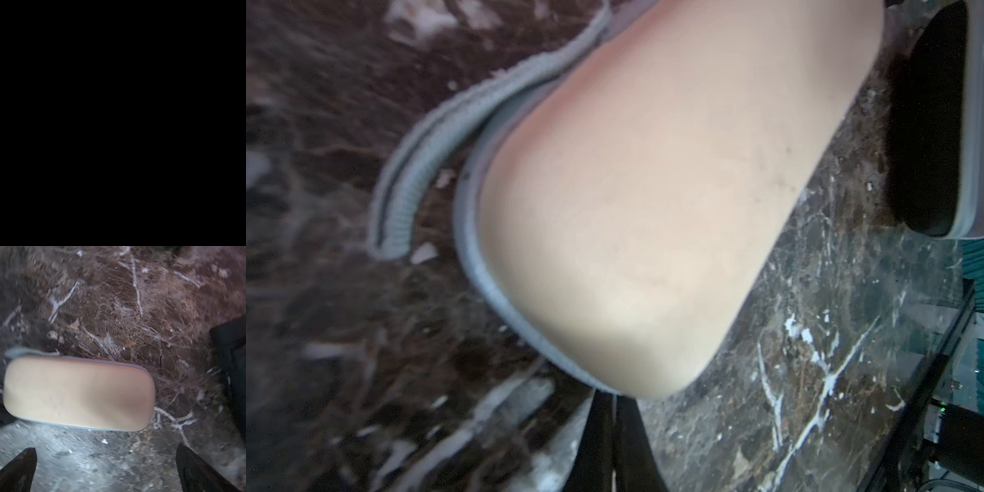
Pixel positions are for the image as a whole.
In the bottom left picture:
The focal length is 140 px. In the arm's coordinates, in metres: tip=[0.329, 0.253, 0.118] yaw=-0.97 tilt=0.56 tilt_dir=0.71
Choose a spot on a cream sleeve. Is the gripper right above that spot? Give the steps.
Cream sleeve: at (79, 393)
Spot straight below the gripper: (112, 429)
Offset right in the picture ≈ -0.036 m
Offset up in the picture ≈ 0.037 m
Picture right, in the arm's axes = (cos(yaw), sin(yaw)) = (cos(-0.97), sin(-0.97)) = (0.565, -0.825)
Picture up, in the arm's axes = (-sin(yaw), cos(yaw)) = (0.825, 0.565)
Move = offset right × picture right + offset up × picture up = -0.036 × (0.565, -0.825) + 0.037 × (0.825, 0.565) = (0.010, 0.051) m
Goal = tip + move = (0.329, 0.253) + (0.010, 0.051) = (0.339, 0.304) m
Distance to move = √(0.010² + 0.051²) = 0.052 m
Lined up (within 0.02 m)? 0.052 ≥ 0.02, so no
